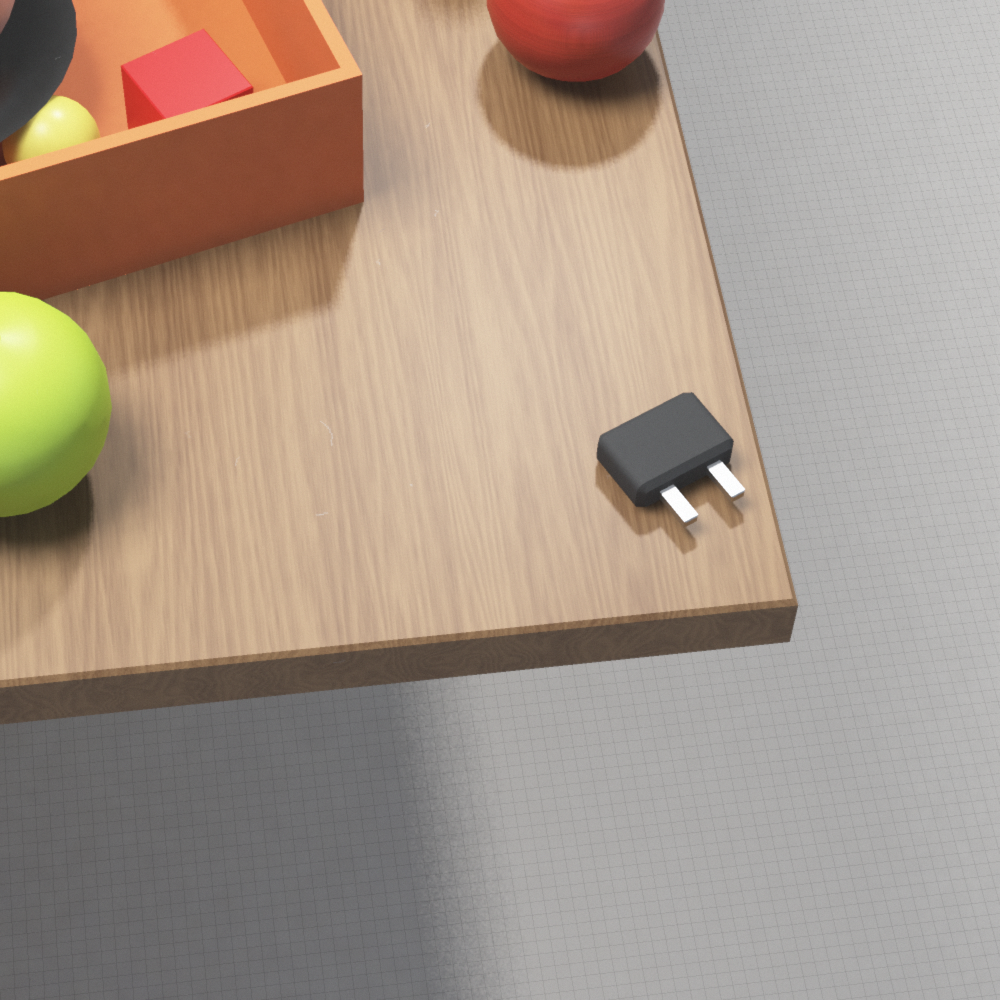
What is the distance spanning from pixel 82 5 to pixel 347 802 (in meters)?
0.895

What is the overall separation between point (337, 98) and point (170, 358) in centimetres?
12.2

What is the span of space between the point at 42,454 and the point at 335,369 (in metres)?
0.141

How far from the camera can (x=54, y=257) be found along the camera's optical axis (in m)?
1.052

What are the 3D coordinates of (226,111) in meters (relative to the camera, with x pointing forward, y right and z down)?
(1.029, -0.106, -0.150)

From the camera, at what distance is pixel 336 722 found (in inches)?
77.82

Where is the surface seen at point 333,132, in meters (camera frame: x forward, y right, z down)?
(1.062, -0.066, -0.147)

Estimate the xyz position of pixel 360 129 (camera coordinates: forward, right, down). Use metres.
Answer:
(1.068, -0.056, -0.149)

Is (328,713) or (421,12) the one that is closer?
(421,12)

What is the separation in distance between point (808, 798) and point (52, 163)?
1.080 meters

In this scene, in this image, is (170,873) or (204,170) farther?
(170,873)

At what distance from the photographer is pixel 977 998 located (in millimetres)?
1866

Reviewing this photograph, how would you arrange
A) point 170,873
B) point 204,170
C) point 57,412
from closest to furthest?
point 57,412 → point 204,170 → point 170,873

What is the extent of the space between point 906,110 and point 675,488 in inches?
55.60

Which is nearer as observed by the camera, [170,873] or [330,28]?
[330,28]

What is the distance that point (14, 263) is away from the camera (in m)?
1.045

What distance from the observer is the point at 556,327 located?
1.069 meters

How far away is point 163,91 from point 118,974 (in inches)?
36.64

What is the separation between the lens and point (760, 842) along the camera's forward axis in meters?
1.931

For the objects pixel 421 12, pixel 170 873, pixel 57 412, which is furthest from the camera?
pixel 170 873

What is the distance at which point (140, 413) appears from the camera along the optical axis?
1.038 metres

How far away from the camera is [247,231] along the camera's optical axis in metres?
1.088

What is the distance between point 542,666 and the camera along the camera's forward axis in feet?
3.311
